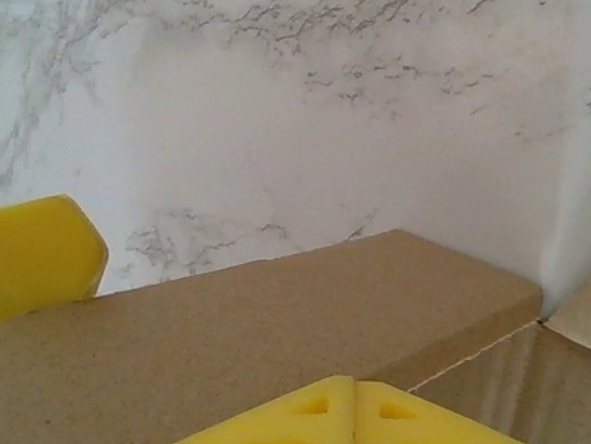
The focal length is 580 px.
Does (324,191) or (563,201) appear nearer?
(563,201)

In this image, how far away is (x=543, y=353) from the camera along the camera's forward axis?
14.2 centimetres

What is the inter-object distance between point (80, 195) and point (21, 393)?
0.912 ft

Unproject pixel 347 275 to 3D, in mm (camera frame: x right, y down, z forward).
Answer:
(13, 13, 143)

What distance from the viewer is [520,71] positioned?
14.0cm

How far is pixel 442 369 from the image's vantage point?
0.119m

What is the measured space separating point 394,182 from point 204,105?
4.15 inches

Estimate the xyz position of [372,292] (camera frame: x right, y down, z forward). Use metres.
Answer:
(0.018, 0.016, 0.136)

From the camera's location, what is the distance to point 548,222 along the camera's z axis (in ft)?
0.463

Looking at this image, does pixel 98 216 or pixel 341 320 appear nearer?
pixel 341 320

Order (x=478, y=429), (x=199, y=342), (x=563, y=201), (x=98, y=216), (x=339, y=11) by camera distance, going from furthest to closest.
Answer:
(x=98, y=216) → (x=339, y=11) → (x=563, y=201) → (x=199, y=342) → (x=478, y=429)

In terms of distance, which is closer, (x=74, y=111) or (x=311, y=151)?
(x=311, y=151)

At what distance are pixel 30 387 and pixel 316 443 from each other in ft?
0.165

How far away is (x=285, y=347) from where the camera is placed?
0.367 ft

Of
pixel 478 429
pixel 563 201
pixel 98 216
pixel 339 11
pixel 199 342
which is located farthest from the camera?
pixel 98 216

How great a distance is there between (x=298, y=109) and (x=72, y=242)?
0.353 feet

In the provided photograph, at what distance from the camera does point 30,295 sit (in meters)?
0.116

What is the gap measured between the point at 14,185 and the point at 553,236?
1.340ft

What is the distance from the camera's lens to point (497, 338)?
133mm

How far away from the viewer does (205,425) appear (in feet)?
0.297

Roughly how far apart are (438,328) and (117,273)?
9.75 inches

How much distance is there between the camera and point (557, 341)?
13.8 centimetres

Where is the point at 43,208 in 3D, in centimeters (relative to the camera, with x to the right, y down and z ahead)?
(-4.8, -0.3, 11.5)
